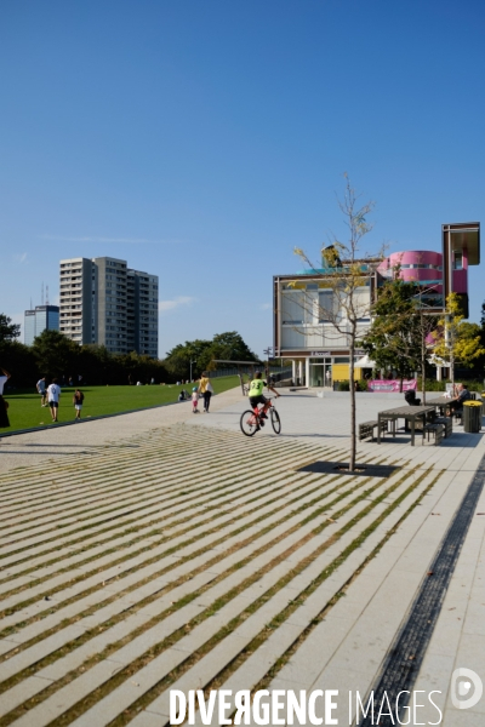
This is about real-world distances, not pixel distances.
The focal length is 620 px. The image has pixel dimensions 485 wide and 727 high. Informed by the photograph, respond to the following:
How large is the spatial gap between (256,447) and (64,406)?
58.4 ft

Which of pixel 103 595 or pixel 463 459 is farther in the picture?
pixel 463 459

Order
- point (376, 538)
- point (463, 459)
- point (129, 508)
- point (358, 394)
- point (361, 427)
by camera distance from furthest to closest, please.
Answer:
point (358, 394), point (361, 427), point (463, 459), point (129, 508), point (376, 538)

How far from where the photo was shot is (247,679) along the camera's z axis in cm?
355

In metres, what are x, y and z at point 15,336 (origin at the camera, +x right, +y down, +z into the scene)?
(-28.94, -3.47, 78.75)

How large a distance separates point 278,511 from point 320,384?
44.8 m

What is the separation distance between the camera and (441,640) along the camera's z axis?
407 centimetres

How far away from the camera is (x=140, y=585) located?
509 centimetres

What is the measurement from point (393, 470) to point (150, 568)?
6.22 m

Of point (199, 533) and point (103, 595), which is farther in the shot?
point (199, 533)

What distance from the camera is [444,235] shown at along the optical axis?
2151 inches

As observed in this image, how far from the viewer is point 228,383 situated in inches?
2372

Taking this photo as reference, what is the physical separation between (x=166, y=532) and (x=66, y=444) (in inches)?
364

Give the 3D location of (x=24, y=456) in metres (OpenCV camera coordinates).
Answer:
(-4.62, 1.97, 13.13)

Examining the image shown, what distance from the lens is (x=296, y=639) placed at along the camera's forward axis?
4043 millimetres

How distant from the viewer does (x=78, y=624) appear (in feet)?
14.2

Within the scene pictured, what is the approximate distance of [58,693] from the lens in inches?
135

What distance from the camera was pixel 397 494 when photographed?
8680mm

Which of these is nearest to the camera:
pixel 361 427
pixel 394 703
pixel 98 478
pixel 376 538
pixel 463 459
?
pixel 394 703

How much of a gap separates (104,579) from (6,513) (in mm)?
3045

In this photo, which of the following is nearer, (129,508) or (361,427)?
(129,508)

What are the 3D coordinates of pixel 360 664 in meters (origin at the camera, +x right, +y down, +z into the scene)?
(0.71, 1.81, 3.71)

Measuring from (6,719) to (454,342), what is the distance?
32.2 meters
